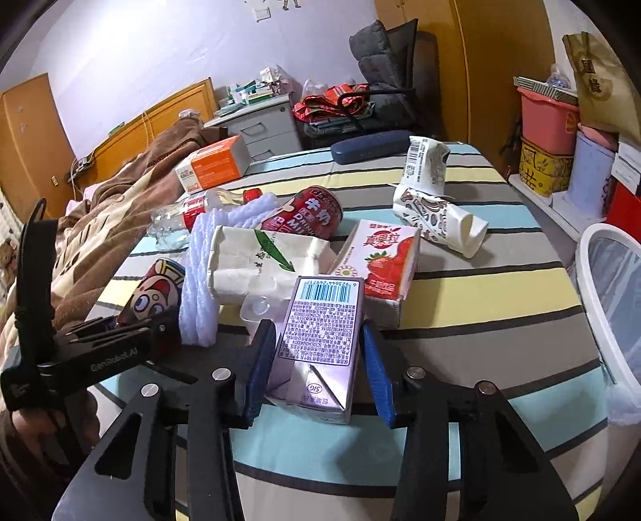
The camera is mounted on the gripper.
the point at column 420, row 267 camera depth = 18.8cm.
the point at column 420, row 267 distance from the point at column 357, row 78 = 146.1cm.
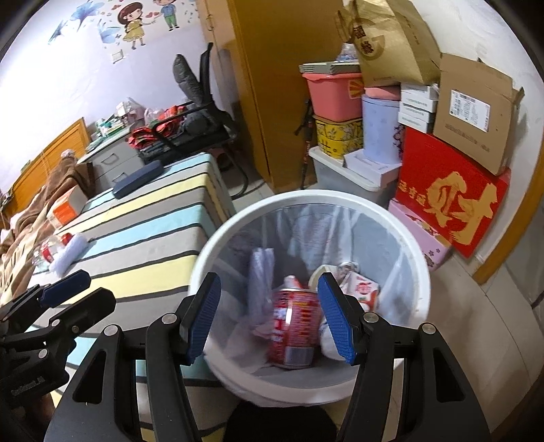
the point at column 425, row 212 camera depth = 58.8cm.
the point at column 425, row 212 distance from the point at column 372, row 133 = 34.9cm.
